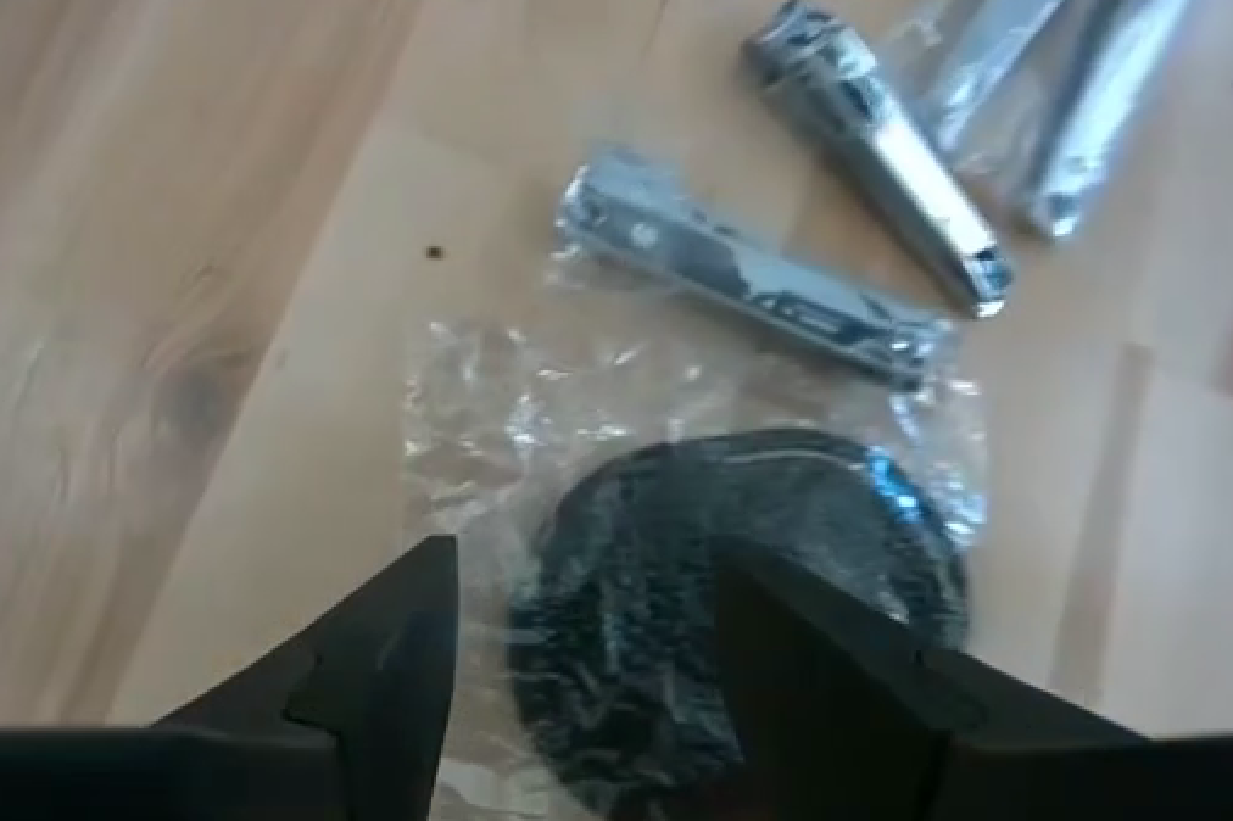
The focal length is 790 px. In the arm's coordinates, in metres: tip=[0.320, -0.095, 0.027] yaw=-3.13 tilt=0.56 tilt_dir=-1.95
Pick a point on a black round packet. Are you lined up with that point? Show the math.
Black round packet: pixel (632, 602)
Spot straight below the gripper: (532, 569)
Error right in the picture ≈ 0.018 m
Error up in the picture ≈ -0.006 m
Picture right, in the arm's axes = (cos(yaw), sin(yaw)) = (cos(-3.13), sin(-3.13)) = (-1.000, -0.012)
Picture up, in the arm's axes = (-sin(yaw), cos(yaw)) = (0.012, -1.000)
Move = error right × picture right + error up × picture up = 0.018 × (-1.000, -0.012) + (-0.006) × (0.012, -1.000) = (-0.018, 0.006) m
Goal = tip + move = (0.320, -0.095) + (-0.018, 0.006) = (0.302, -0.089) m
Length of the move = √((-0.018)² + 0.006²) = 0.019 m
Lined up (within 0.02 m)? 0.019 < 0.02, so yes
